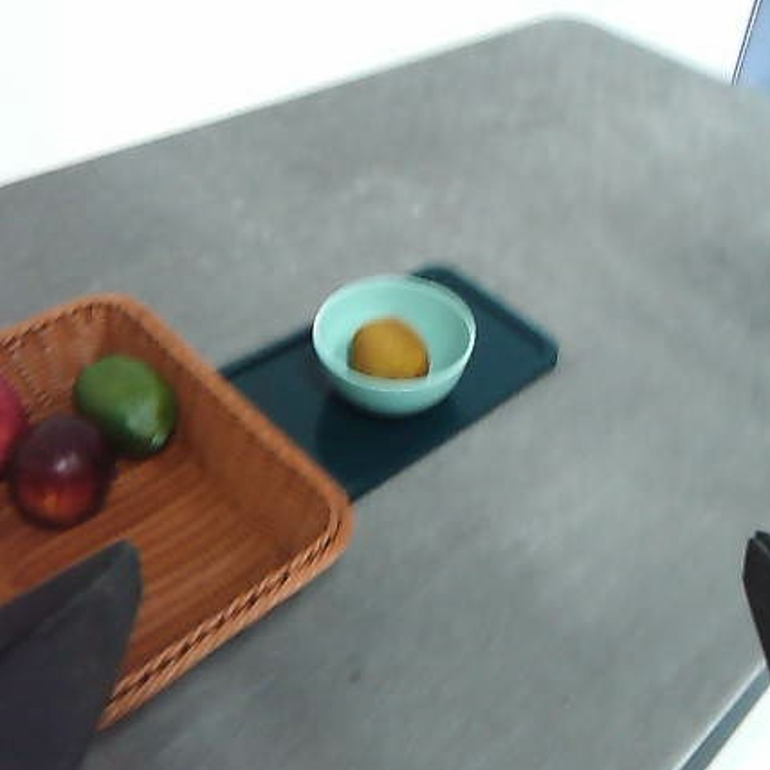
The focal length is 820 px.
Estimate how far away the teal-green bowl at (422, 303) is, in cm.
62.9
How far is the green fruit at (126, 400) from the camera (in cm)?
56.7
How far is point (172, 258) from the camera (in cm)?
75.2
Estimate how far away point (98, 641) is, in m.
0.109
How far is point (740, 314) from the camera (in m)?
0.757
